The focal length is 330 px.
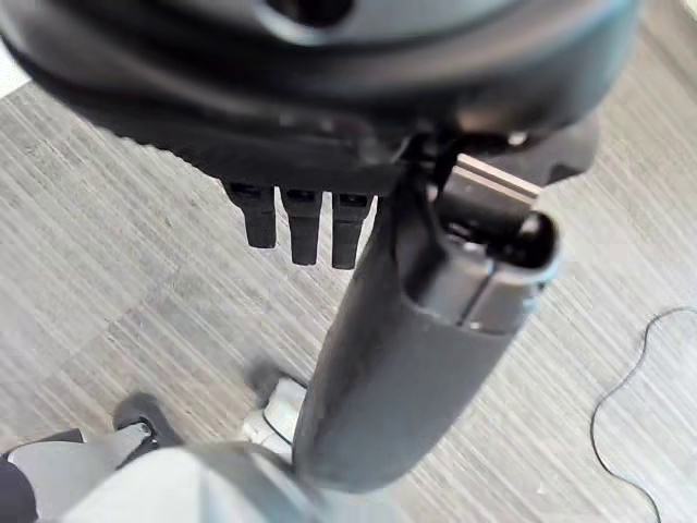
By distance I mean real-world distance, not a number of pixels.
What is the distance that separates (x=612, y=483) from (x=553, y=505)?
5.45 inches

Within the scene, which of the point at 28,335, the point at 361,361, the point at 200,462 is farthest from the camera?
the point at 28,335

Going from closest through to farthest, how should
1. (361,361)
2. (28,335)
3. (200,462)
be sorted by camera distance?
(361,361) < (200,462) < (28,335)

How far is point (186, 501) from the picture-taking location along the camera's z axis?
123 millimetres

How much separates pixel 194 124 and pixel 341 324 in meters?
0.043

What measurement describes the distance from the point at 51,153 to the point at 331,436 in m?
0.815

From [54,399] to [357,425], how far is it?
71.4 cm

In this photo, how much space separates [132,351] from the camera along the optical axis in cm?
56.9

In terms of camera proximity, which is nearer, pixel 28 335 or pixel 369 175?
pixel 369 175

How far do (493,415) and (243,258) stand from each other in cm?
57.8

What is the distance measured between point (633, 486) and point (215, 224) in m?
0.983

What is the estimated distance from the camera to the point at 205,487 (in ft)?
0.419

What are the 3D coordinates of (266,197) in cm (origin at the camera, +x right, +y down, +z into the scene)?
(-3.4, -2.6, 11.7)

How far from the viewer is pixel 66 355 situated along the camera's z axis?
1.824 feet

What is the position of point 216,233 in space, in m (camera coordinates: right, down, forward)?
(-0.279, -0.074, 0.630)

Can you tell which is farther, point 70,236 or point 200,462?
point 70,236

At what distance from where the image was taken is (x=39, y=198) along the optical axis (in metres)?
0.586

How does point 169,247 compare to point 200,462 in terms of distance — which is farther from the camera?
point 169,247

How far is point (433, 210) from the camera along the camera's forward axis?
5.1 cm

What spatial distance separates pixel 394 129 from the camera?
0.175 feet

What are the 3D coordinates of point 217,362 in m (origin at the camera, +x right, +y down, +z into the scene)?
(-0.256, 0.157, 0.584)

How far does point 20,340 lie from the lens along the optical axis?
1.806 feet

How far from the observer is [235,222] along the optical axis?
2.099 ft
